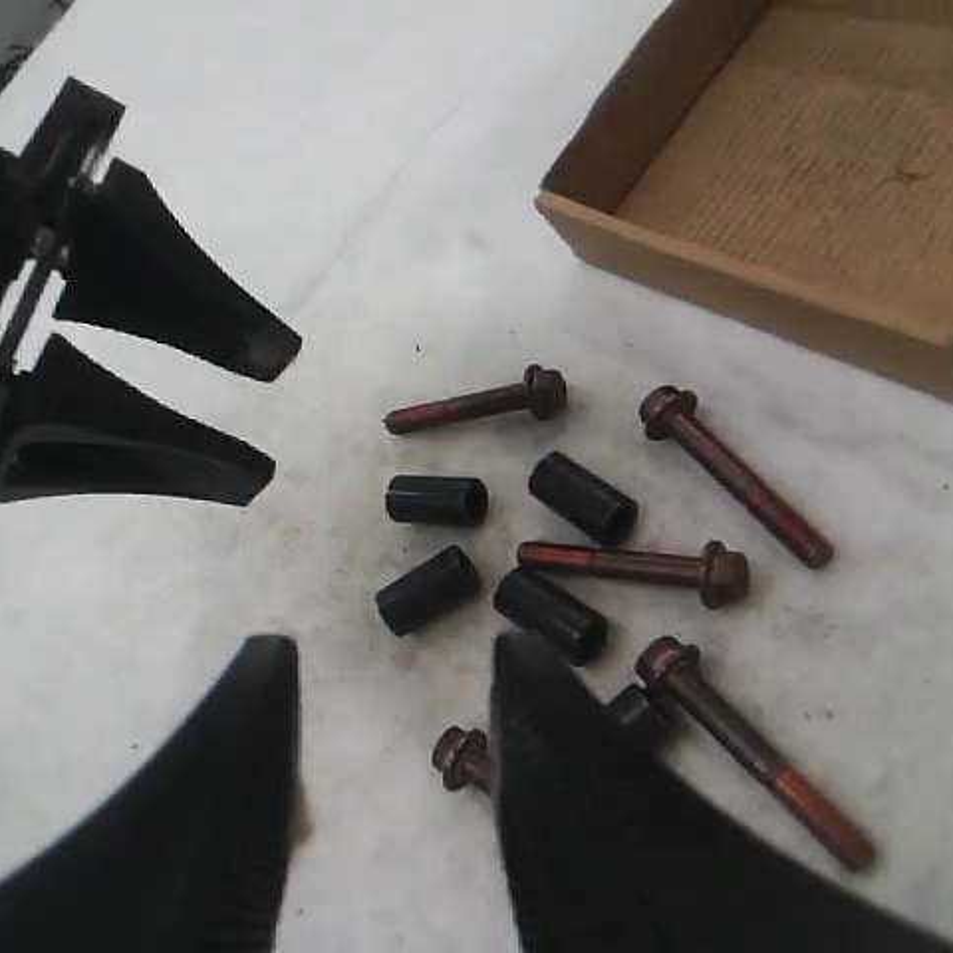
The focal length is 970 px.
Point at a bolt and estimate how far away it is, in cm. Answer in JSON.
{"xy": [670, 408], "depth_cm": 31.4}
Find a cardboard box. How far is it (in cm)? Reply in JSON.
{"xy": [803, 167], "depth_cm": 34.2}
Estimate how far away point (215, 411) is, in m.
0.444
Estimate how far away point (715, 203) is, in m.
0.353
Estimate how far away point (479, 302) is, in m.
0.391
